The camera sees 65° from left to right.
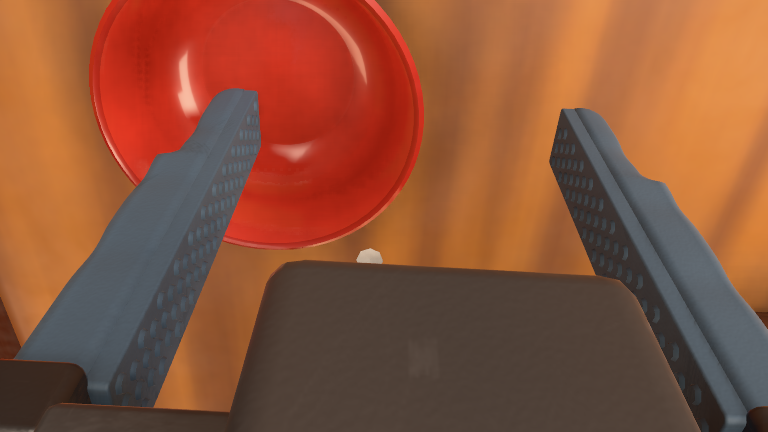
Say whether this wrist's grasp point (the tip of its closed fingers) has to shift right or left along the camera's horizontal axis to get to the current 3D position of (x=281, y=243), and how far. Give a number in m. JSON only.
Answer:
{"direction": "left", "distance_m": 0.038}

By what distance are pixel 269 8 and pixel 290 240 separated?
7.0 centimetres

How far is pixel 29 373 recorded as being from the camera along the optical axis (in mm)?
76

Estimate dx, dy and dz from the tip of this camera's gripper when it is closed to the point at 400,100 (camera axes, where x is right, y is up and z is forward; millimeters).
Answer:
(-2, 9, 9)

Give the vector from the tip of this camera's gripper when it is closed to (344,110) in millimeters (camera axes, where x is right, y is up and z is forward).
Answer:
(-19, 10, 30)

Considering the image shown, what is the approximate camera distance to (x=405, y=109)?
0.562 feet

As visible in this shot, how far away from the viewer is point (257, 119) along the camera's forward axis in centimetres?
16.0

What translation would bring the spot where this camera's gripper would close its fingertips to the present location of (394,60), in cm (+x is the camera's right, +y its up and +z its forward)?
(-0.4, 1.9, 0.2)

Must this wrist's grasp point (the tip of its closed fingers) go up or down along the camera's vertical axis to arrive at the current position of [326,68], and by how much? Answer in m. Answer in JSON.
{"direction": "up", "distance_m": 0.021}

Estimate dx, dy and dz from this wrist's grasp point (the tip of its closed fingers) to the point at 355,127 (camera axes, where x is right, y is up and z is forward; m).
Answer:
(-0.016, 0.004, 0.030)

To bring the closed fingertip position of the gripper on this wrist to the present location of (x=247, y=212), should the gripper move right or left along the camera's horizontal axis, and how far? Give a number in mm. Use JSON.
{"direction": "left", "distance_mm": 50}

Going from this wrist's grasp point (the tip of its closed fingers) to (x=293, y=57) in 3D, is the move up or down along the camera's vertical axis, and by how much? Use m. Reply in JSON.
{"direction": "up", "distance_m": 0.024}

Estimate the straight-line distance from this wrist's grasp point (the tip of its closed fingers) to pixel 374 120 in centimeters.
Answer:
2.8

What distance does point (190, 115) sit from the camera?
0.638 feet

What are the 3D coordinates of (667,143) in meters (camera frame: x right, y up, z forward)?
(0.097, 0.025, 0.208)

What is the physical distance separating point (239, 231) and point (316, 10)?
7.1cm

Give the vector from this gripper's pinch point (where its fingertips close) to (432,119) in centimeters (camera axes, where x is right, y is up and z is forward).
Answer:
(1.0, 0.8, 3.8)

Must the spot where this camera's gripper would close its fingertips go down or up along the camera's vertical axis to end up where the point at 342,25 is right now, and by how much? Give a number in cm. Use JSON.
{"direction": "up", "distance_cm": 3.2}

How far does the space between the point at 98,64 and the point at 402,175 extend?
0.09 metres

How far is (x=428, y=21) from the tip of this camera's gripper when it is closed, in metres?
0.04
